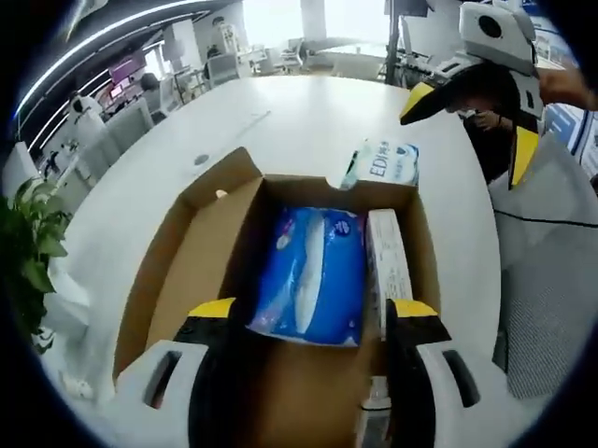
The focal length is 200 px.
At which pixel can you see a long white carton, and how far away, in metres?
(388,257), 0.156 metres

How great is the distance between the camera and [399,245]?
161 millimetres

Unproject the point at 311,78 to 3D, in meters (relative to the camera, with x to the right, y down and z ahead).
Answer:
(0.017, -0.598, 0.709)

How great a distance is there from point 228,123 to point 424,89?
0.504 metres

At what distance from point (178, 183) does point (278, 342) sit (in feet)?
1.150

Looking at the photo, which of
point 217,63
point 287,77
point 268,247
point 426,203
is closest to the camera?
point 268,247

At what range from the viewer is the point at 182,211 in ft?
0.802

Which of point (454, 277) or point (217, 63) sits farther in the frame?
point (217, 63)

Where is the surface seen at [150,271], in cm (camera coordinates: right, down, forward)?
(-19.9, 6.9, 18.6)

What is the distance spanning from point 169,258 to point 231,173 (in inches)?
5.71

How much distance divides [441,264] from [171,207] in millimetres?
369

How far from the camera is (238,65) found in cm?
217.7

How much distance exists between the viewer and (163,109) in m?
1.702

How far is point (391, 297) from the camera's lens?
0.135m

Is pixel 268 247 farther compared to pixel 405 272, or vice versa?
pixel 268 247

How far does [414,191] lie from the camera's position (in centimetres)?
16.8

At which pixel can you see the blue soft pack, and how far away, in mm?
(308,273), 156 mm

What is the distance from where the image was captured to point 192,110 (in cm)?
64.5

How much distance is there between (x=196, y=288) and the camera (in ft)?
0.477

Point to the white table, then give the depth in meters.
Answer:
[290,117], 0.457 meters

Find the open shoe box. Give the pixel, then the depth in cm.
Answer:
(201,252), 17.8 cm
